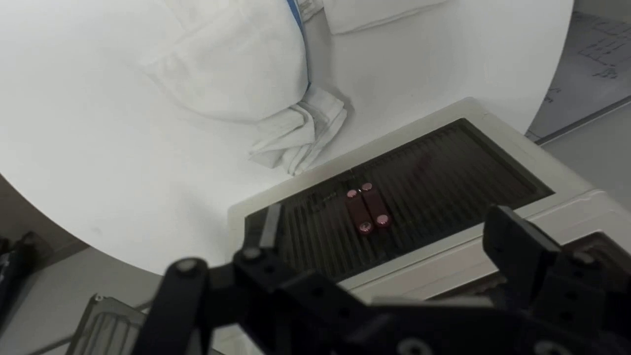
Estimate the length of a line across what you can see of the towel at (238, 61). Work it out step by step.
Actual size ~ 22.9 cm
Edge pixels: (143, 61), (305, 61)
Size in the image = 305 - 143 = 162 px
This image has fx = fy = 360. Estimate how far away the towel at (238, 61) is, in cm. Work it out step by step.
Depth = focal length * actual size / size in the image = 360 * 22.9 / 162 = 50.9 cm
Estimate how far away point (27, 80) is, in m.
0.50
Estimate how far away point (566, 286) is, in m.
0.10
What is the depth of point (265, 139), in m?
0.60
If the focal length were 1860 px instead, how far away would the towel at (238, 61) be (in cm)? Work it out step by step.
Depth = focal length * actual size / size in the image = 1860 * 22.9 / 162 = 262.9 cm
